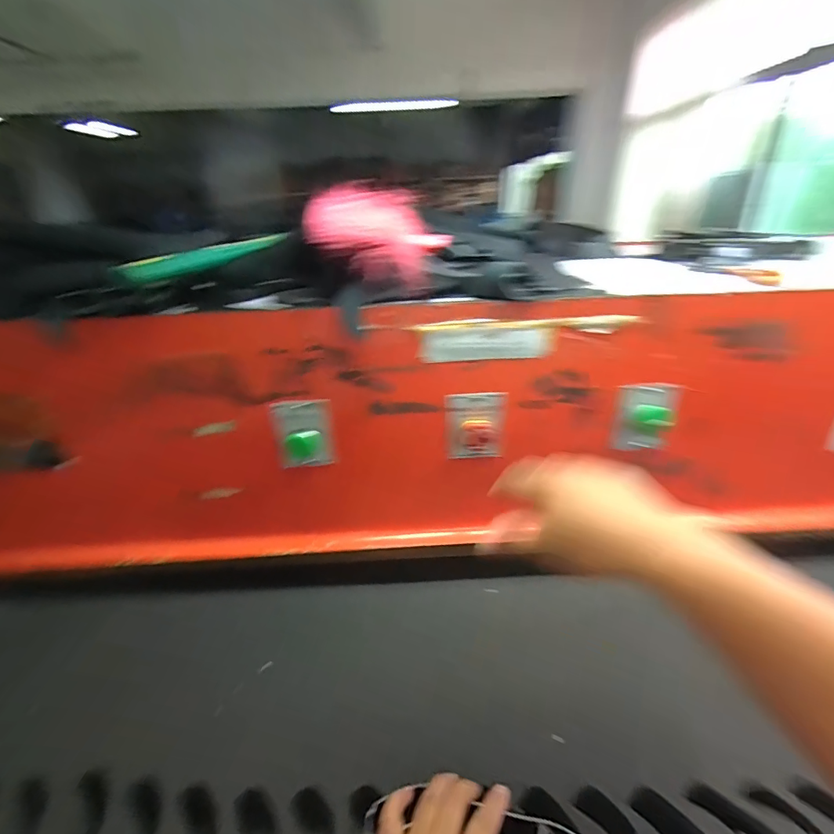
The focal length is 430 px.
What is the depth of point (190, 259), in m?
0.445
